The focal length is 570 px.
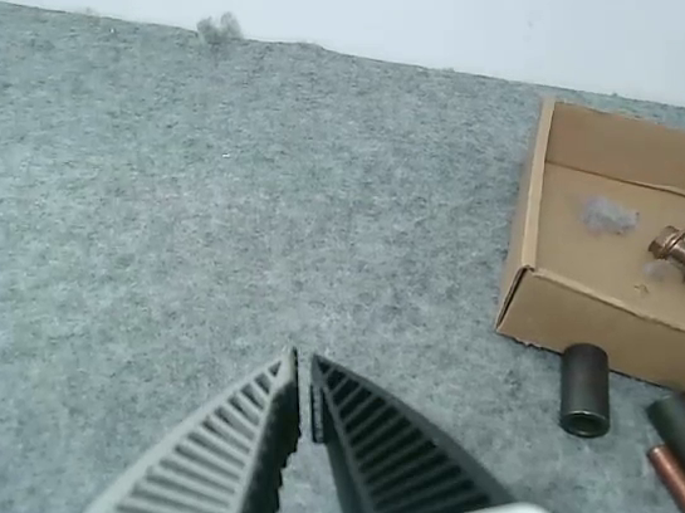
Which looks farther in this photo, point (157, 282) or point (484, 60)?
point (484, 60)

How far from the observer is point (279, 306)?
0.234 metres

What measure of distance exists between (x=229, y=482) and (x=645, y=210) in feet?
0.932

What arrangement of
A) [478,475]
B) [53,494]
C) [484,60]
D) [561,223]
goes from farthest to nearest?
1. [484,60]
2. [561,223]
3. [53,494]
4. [478,475]

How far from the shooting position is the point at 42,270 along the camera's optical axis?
23.6 centimetres

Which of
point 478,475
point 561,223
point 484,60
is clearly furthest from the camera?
point 484,60

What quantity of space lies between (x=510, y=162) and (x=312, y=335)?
17.1cm

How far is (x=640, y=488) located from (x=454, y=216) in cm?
14.4

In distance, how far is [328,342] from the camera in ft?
0.736

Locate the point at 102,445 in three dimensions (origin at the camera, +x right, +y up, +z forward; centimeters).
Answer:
(-7.9, -6.3, 19.0)

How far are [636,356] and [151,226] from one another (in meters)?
0.209

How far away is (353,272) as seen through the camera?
9.97 inches

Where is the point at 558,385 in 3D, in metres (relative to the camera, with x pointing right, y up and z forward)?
(0.087, -0.052, 0.227)

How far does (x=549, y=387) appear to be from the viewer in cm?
22.6

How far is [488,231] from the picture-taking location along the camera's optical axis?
0.284 m

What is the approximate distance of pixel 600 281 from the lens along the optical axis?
26.3 cm

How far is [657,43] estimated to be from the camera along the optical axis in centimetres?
38.5

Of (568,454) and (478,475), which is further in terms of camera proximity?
(568,454)

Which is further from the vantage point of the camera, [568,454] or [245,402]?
[568,454]

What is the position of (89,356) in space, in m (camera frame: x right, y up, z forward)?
(-0.092, -0.037, 0.211)

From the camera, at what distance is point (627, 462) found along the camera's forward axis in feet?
0.677

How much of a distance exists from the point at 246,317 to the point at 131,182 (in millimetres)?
102

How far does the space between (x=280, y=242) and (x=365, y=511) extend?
0.604 feet
